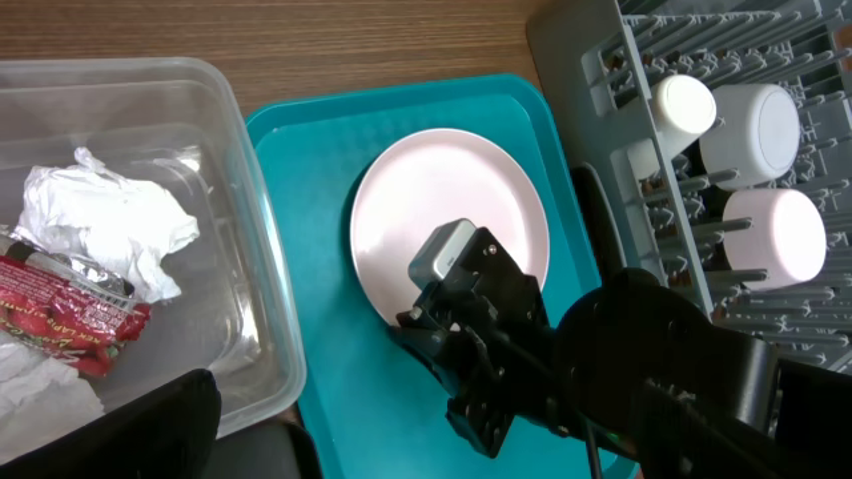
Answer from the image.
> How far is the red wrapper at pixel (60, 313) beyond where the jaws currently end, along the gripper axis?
around 11.6 cm
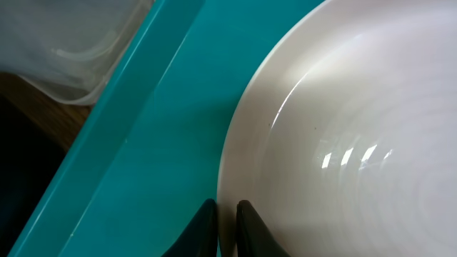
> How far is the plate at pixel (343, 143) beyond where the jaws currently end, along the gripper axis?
around 1.2 cm
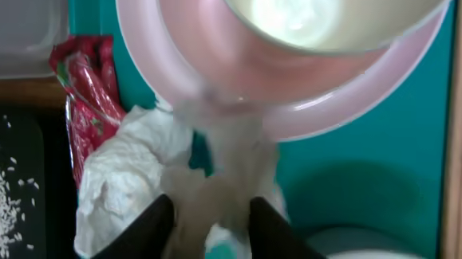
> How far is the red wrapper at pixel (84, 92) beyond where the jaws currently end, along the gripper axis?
around 8.6 cm
